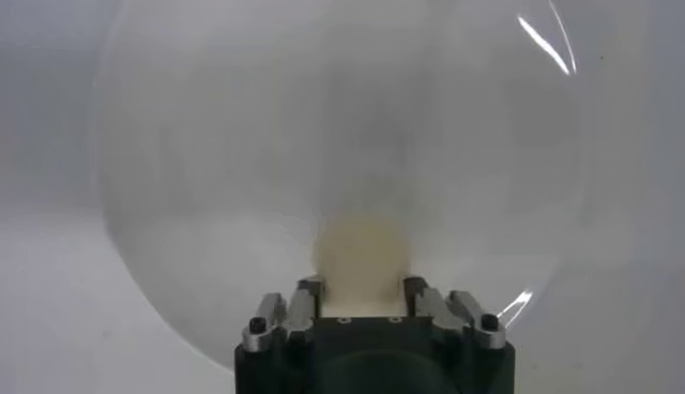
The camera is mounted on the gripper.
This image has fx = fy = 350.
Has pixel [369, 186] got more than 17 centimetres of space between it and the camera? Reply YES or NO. YES
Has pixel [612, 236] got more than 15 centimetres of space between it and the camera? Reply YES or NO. YES
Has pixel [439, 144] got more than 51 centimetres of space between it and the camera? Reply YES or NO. NO
